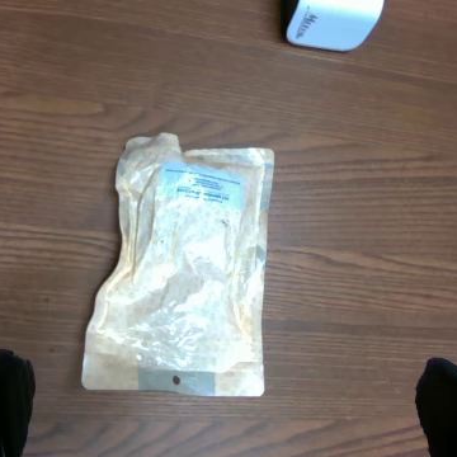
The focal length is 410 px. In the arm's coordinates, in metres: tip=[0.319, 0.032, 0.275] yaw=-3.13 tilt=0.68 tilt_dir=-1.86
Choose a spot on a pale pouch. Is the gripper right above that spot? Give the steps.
Pale pouch: pixel (173, 340)
Where the gripper would land: (147, 325)
Error right in the picture ≈ 0.022 m
Error up in the picture ≈ -0.012 m
Picture right, in the arm's axes = (cos(yaw), sin(yaw)) = (cos(-3.13), sin(-3.13)) = (-1.000, -0.012)
Picture up, in the arm's axes = (-sin(yaw), cos(yaw)) = (0.012, -1.000)
Move = error right * picture right + error up * picture up = 0.022 * (-1.000, -0.012) + (-0.012) * (0.012, -1.000) = (-0.022, 0.012) m
New position = tip + move = (0.319, 0.032) + (-0.022, 0.012) = (0.297, 0.044) m
Length of the move = sqrt((-0.022)^2 + 0.012^2) = 0.025 m
Lined up (within 0.02 m)? 0.025 >= 0.02, so no
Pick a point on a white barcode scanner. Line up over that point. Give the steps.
White barcode scanner: pixel (330, 24)
Where the gripper would land: (147, 325)
Error right in the picture ≈ 0.170 m
Error up in the picture ≈ 0.297 m
Picture right, in the arm's axes = (cos(yaw), sin(yaw)) = (cos(-3.13), sin(-3.13)) = (-1.000, -0.012)
Picture up, in the arm's axes = (-sin(yaw), cos(yaw)) = (0.012, -1.000)
Move = error right * picture right + error up * picture up = 0.170 * (-1.000, -0.012) + 0.297 * (0.012, -1.000) = (-0.166, -0.299) m
New position = tip + move = (0.319, 0.032) + (-0.166, -0.299) = (0.153, -0.267) m
Length of the move = sqrt((-0.166)^2 + (-0.299)^2) = 0.342 m
Already lined up (within 0.02 m)? 0.342 >= 0.02, so no
